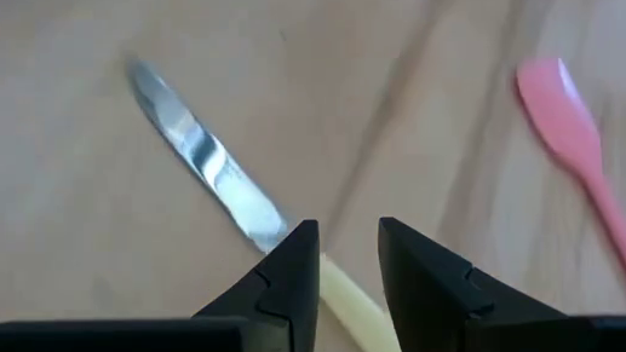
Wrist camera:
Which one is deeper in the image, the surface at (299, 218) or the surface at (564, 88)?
surface at (564, 88)
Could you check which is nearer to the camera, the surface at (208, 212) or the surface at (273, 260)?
surface at (273, 260)
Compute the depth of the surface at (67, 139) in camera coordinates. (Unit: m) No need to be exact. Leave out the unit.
0.15
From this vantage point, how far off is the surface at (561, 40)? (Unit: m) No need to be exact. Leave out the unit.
0.25
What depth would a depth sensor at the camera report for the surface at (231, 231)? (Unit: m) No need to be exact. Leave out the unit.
0.15
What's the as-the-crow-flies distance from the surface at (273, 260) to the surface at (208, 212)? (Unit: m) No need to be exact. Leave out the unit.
0.08
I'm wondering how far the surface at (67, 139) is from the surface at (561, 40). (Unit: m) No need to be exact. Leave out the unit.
0.28
